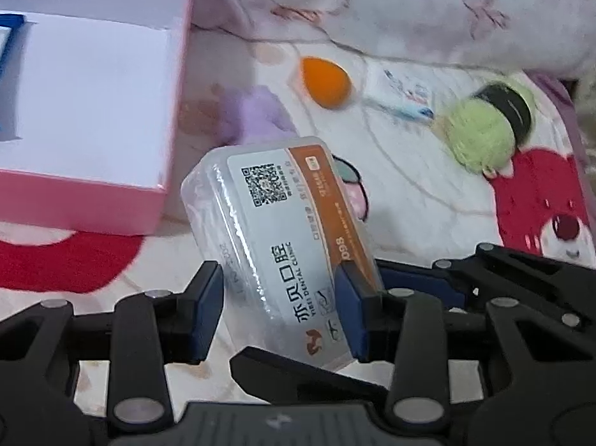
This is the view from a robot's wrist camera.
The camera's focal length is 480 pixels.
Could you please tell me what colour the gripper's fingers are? Black
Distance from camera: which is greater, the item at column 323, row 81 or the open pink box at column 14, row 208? The item at column 323, row 81.
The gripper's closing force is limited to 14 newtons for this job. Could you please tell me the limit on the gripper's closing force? The gripper's closing force is limited to 14 newtons.
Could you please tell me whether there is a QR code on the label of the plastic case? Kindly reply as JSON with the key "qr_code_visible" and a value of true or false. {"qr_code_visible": true}
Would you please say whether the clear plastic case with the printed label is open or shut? Shut
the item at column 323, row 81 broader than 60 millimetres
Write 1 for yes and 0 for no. 0
